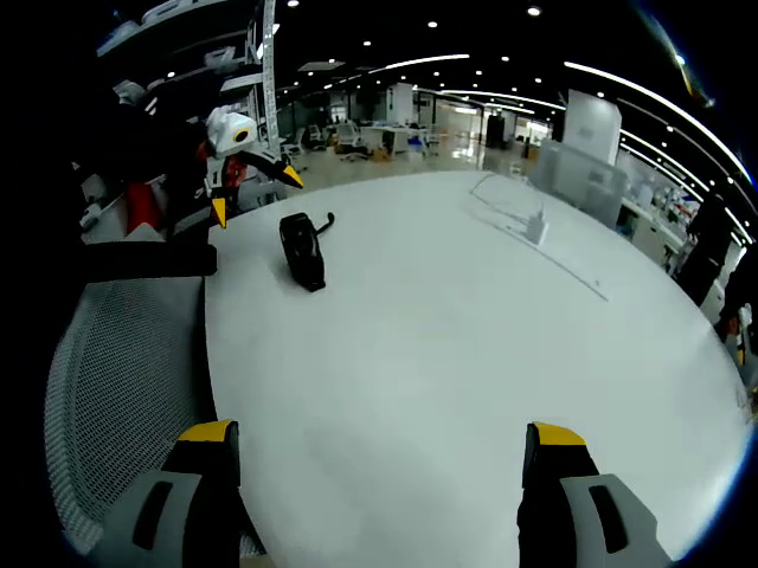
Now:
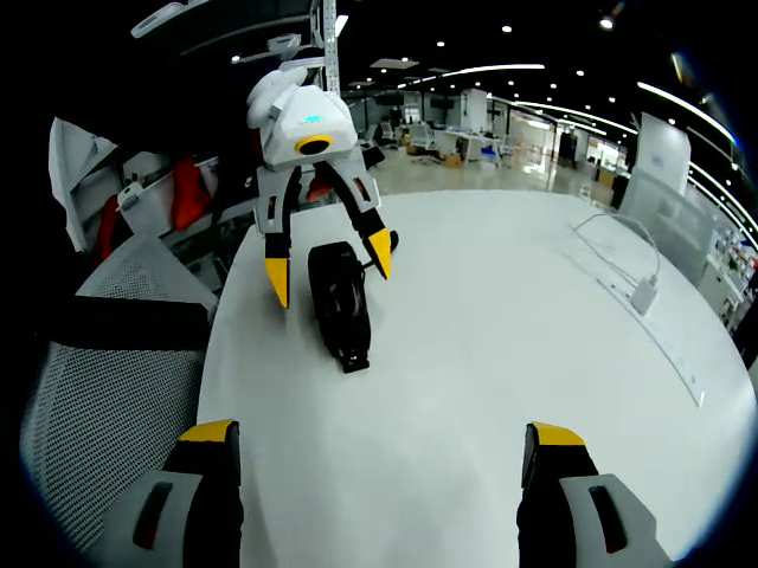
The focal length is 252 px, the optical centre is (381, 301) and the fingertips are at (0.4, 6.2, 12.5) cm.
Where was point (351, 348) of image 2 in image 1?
[312, 277]
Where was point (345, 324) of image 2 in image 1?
[306, 260]
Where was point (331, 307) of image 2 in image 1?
[299, 248]
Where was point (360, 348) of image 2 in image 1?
[318, 277]
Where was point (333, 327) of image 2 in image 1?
[298, 262]
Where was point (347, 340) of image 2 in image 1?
[308, 270]
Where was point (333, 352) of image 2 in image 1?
[299, 281]
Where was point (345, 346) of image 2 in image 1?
[307, 275]
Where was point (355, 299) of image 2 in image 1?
[313, 243]
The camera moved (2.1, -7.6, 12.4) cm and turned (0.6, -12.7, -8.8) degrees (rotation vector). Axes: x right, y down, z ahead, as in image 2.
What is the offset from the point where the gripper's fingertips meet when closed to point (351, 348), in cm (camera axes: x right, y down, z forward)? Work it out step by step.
Match in image 1: (312, 277)
Lens distortion: small
With the camera's turn undone = (312, 277) rotated by (-0.6, 12.7, 8.8) degrees = (373, 275)
Shift in y = 275 - 348 = -73 px
Pixels from centre = 275 - 301 = -26 px
Depth = (focal length * move down - pixels from centre * move ahead) / shift = (252 * (-7.6) - (-26) * 12.4) / (-73) = (-1915.2 - (-322.4)) / (-73) = -1592.8 / (-73) = 21.8 cm
Right of the camera = (x - centre x) * depth / focal length = (351 - 381) * 21.8 / 252 = -2.6 cm
Down from the camera = (y - centre y) * depth / focal length = (348 - 301) * 21.8 / 252 = 4.1 cm
Offset = (right, down, depth) - fingertips = (-2.6, 4.1, 21.8) - (0.4, 6.2, 12.5) = (-3.0, -2.1, 9.3) cm
Between the fingers? no
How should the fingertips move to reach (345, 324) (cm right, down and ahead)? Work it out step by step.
Match in image 1: (306, 260)
Lens distortion: small
With the camera's turn undone = (306, 260) rotated by (-0.6, 12.7, 8.8) degrees = (370, 258)
Shift in y = 258 - 324 = -66 px
Pixels from centre = 258 - 301 = -43 px
Depth = (focal length * move down - pixels from centre * move ahead) / shift = (252 * (-7.6) - (-43) * 12.4) / (-66) = (-1915.2 - (-533.2)) / (-66) = -1382 / (-66) = 20.9 cm
Right of the camera = (x - centre x) * depth / focal length = (345 - 381) * 20.9 / 252 = -3.0 cm
Down from the camera = (y - centre y) * depth / focal length = (324 - 301) * 20.9 / 252 = 1.9 cm
Offset = (right, down, depth) - fingertips = (-3.0, 1.9, 20.9) - (0.4, 6.2, 12.5) = (-3.4, -4.3, 8.4) cm
Between the fingers? no
